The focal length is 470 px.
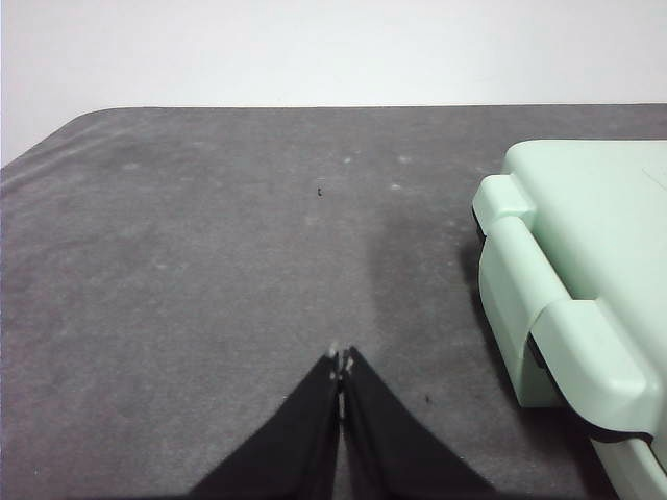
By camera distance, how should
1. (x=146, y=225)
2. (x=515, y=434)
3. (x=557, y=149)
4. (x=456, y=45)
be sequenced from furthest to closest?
(x=456, y=45) → (x=146, y=225) → (x=557, y=149) → (x=515, y=434)

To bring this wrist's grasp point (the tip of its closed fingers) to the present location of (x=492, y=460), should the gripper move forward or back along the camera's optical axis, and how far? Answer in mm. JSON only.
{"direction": "forward", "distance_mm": 103}

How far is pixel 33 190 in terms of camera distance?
0.468 m

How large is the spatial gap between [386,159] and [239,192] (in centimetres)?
16.8

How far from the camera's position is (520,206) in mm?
269

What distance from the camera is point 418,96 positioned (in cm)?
68.5

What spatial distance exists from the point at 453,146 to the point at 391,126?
0.099 meters

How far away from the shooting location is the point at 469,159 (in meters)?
0.522

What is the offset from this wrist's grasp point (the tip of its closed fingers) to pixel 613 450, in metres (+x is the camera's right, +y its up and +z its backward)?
(0.107, -0.050, -0.066)

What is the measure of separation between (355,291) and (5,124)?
2.139 feet

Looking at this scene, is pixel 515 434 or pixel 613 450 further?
pixel 515 434

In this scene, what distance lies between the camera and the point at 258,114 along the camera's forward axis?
0.666 m

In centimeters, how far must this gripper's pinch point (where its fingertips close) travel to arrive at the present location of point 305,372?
15.6

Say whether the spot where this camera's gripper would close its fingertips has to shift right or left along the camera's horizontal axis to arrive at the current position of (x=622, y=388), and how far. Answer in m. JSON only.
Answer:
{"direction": "right", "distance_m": 0.097}

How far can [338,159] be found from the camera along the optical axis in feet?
1.724

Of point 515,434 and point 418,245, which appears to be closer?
point 515,434

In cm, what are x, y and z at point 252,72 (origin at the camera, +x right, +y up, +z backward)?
(-12.3, 24.9, -66.2)

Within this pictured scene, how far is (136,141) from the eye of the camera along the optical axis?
1.899ft

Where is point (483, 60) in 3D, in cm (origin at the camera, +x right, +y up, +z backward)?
(19.7, 26.4, -66.1)

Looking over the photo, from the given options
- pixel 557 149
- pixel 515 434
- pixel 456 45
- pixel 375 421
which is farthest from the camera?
pixel 456 45

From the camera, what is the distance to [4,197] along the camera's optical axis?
0.456 metres

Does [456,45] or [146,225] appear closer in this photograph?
[146,225]

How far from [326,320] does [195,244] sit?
0.467 ft

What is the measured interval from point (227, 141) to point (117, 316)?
1.048 ft

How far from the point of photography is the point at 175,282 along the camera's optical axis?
0.342 metres

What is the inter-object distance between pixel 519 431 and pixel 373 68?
21.62 inches

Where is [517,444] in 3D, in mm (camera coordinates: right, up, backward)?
(86, -95, -233)
